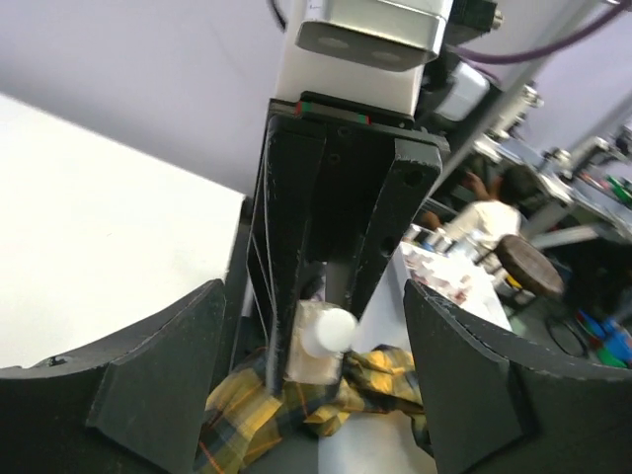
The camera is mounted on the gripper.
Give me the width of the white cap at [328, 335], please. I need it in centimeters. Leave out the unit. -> 2.2
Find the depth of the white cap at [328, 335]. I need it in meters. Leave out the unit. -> 0.152
